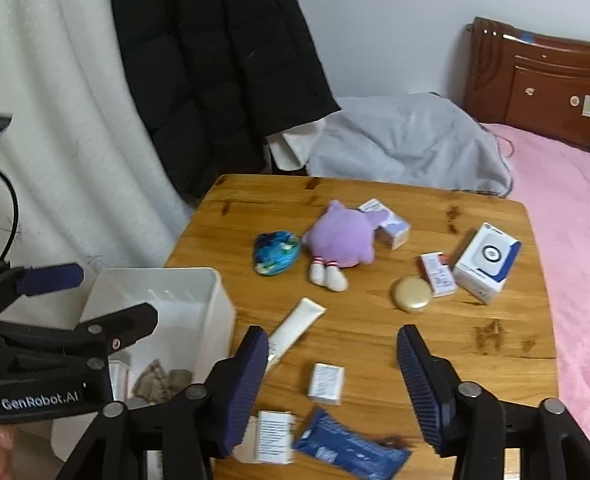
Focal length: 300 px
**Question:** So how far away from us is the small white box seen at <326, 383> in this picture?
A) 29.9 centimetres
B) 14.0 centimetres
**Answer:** A

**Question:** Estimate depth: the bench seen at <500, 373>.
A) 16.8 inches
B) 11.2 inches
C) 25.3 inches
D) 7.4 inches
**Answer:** B

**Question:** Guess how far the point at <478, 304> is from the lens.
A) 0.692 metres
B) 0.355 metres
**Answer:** B

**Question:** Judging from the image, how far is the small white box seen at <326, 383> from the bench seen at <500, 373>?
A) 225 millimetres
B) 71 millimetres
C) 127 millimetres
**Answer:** A

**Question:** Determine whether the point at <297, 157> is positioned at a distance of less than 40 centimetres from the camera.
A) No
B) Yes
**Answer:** A

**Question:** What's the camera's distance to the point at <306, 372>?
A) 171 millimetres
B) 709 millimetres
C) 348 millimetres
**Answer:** C

